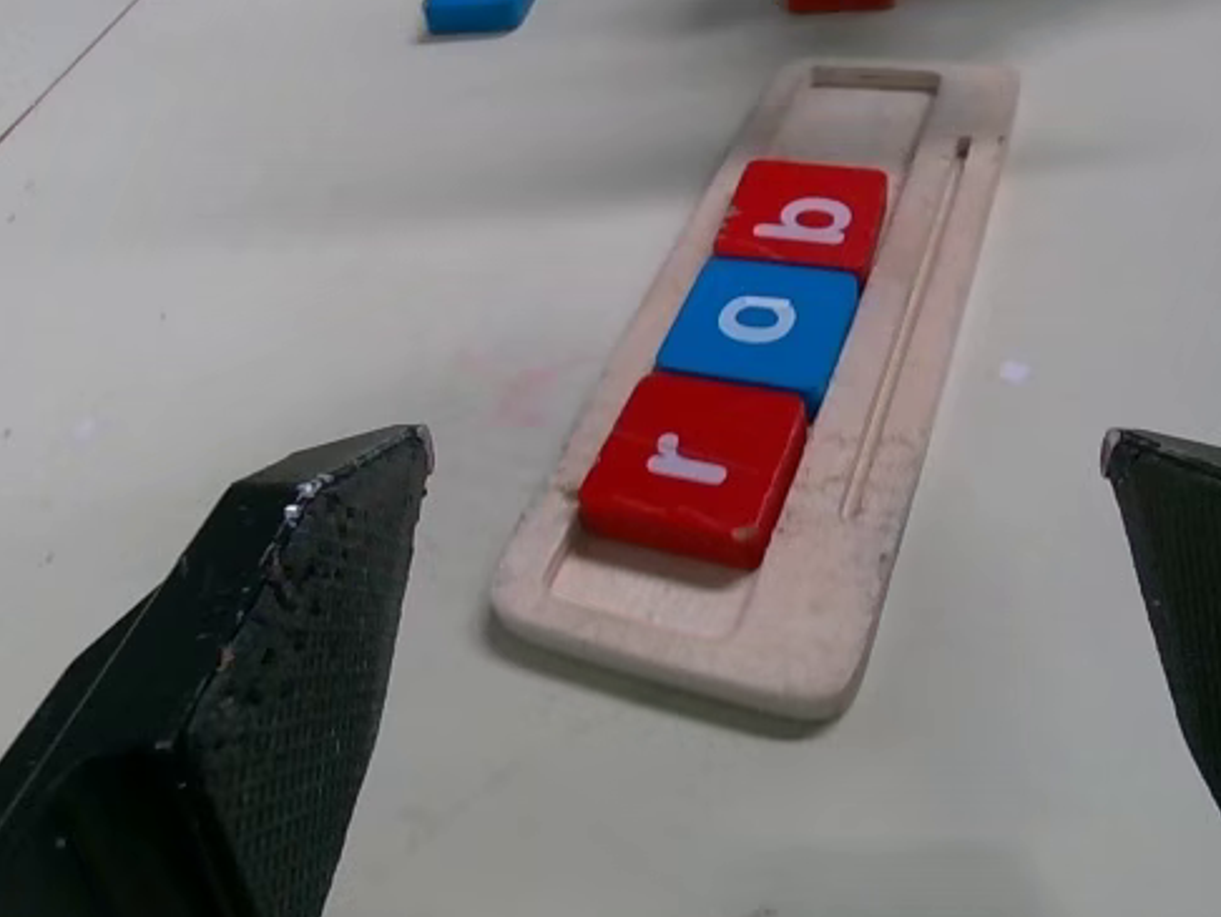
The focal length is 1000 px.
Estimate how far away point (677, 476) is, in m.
0.170
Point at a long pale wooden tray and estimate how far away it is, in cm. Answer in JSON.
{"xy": [775, 639], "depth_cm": 15.2}
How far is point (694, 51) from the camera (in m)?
0.287
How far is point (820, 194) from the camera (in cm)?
21.8
